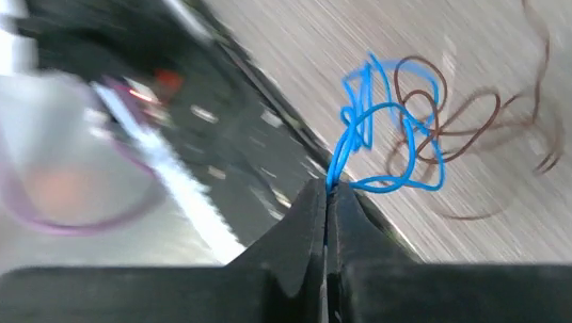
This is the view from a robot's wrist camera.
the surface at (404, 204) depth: 0.34 m
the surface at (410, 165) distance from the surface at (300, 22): 0.15 m
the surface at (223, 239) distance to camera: 0.42 m
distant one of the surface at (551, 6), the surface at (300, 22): the surface at (300, 22)
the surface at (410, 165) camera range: 0.34 m
